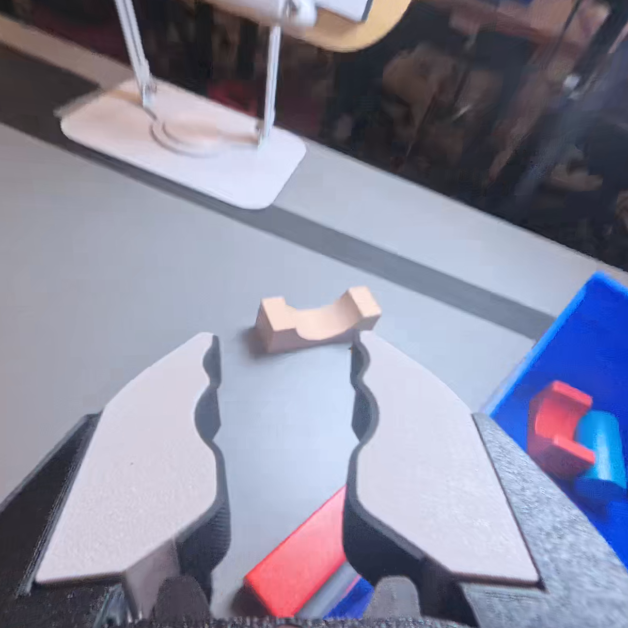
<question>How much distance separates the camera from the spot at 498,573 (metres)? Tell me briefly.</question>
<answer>Roughly 0.059m from the viewpoint.</answer>
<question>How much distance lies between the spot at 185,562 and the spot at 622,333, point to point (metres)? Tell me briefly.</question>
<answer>Around 0.342m.</answer>
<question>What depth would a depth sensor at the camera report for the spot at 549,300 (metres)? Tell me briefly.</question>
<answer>Maybe 0.454m.</answer>
